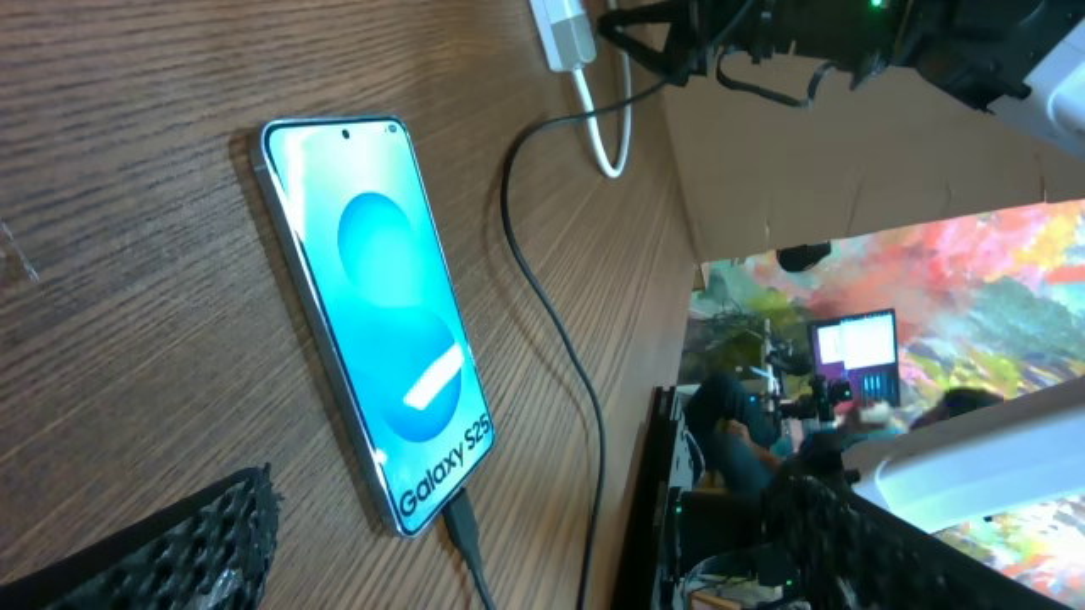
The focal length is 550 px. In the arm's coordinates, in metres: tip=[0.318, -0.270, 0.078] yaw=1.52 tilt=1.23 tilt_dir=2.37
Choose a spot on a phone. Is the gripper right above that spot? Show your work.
Phone: pixel (336, 163)
Going straight down, the gripper lands at: (207, 494)
Gap right in the picture ≈ 0.016 m
Gap up in the picture ≈ 0.104 m
Picture right, in the arm's axes = (cos(yaw), sin(yaw)) = (cos(1.52), sin(1.52)) = (0.051, 0.999)
Picture up, in the arm's axes = (-sin(yaw), cos(yaw)) = (-0.999, 0.051)
Move = gap right × picture right + gap up × picture up = 0.016 × (0.051, 0.999) + 0.104 × (-0.999, 0.051) = (-0.103, 0.021) m
New position = tip + move = (0.318, -0.270) + (-0.103, 0.021) = (0.215, -0.249) m
Distance to move = √((-0.103)² + 0.021²) = 0.105 m
Lined up (within 0.02 m)? 0.105 ≥ 0.02, so no
